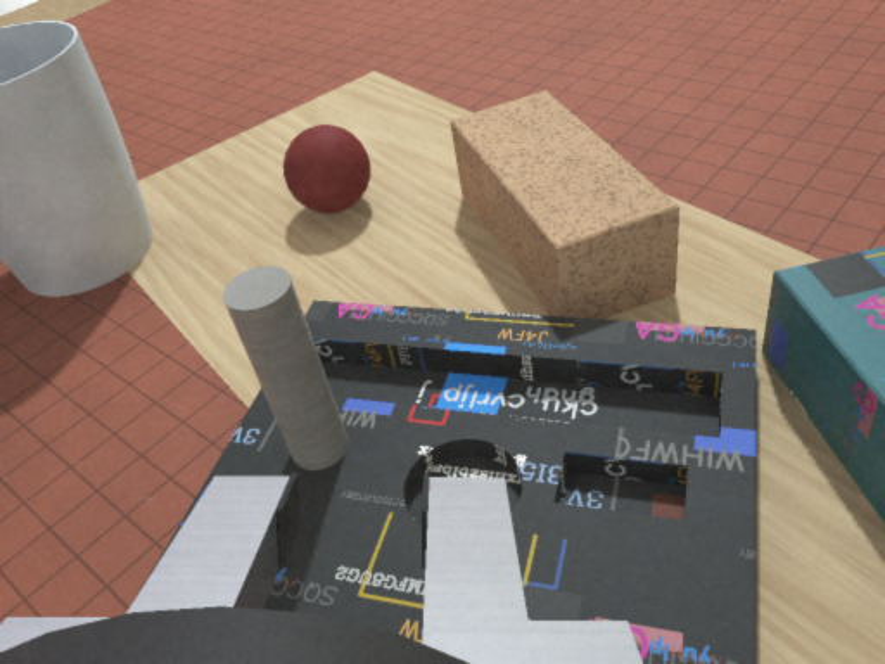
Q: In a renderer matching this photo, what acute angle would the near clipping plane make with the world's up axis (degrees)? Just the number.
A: 41
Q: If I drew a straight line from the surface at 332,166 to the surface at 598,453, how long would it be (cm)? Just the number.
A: 19.8
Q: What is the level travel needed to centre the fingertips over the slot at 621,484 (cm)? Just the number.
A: 8.1
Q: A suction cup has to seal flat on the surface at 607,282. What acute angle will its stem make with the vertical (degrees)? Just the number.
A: 90
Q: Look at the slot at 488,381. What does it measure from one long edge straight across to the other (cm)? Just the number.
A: 2.8
